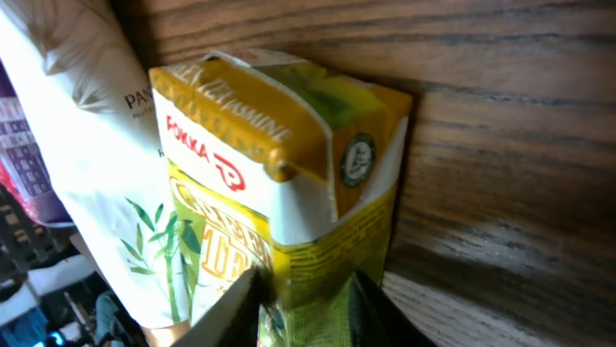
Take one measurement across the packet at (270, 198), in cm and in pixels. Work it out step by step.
Real size ≈ 6.6 cm
Edge pixels: (169, 182), (390, 217)
Apparent size = √((390 - 169)² + (217 - 182)²) = 224 px
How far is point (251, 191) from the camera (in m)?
0.064
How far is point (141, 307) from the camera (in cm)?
16.4
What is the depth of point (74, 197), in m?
0.144
